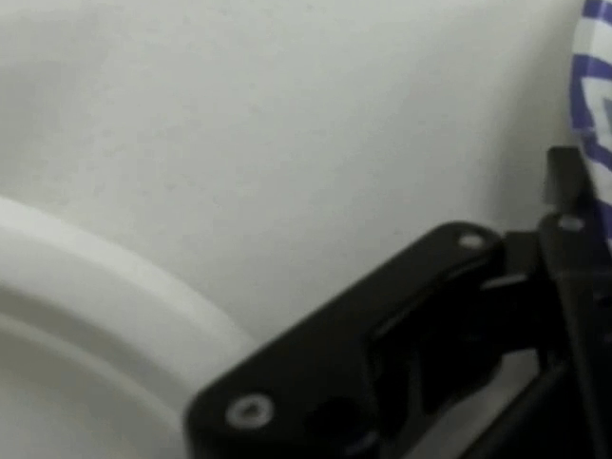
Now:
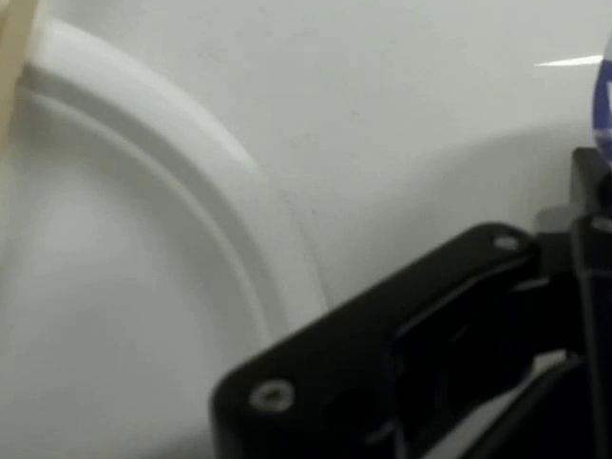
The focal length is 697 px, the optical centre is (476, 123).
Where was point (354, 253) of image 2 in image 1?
hidden
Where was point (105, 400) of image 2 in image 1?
out of view
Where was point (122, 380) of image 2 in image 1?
out of view
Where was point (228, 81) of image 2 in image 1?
[214, 220]
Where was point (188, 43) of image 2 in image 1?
[154, 175]
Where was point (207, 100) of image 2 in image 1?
[186, 251]
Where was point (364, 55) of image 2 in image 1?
[405, 160]
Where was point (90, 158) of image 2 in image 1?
[5, 366]
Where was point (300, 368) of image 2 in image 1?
on the gripper
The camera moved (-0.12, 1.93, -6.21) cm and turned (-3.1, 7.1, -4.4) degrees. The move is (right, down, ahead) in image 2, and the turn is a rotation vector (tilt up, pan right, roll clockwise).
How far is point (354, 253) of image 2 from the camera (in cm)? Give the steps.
Match in image 1: hidden, so can't triangulate
Depth ~ 22.1 cm
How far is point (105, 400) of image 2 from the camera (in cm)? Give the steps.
Match in image 1: out of view, so can't triangulate
Depth ~ 17.6 cm
